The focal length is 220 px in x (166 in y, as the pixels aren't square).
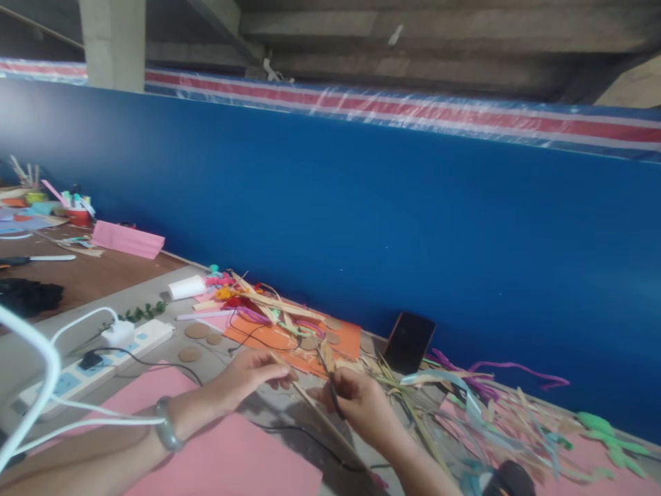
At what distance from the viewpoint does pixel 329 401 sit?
288mm

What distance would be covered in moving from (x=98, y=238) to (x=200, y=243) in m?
0.36

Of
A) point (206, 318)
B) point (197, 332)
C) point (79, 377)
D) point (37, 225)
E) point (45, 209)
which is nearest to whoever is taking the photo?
point (79, 377)

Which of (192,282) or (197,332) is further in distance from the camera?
(192,282)

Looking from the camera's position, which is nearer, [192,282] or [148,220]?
[192,282]

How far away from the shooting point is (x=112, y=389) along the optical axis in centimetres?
25.2

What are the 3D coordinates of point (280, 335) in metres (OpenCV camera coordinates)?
(-0.117, 0.266, 0.491)

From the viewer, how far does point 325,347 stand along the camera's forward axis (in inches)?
19.33

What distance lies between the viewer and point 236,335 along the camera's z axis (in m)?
0.44

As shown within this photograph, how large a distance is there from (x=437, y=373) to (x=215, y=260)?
0.65 metres

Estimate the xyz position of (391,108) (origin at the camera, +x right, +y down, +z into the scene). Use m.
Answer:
(0.518, -1.680, 2.176)

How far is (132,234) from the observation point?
58.7cm

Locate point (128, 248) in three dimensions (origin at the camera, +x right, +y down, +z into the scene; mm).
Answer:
(-662, 5, 590)

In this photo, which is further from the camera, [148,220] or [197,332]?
[148,220]

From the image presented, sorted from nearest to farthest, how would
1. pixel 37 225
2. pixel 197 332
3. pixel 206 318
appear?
pixel 197 332 < pixel 206 318 < pixel 37 225

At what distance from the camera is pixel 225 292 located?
1.679 feet

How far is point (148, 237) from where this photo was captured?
0.61 m

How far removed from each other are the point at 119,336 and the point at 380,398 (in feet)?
1.30

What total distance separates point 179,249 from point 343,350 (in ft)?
2.01

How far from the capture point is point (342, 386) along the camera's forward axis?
0.32 meters

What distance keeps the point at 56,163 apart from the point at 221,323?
98.4cm

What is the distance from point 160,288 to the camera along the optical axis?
49.3 cm

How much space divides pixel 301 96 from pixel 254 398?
2882mm
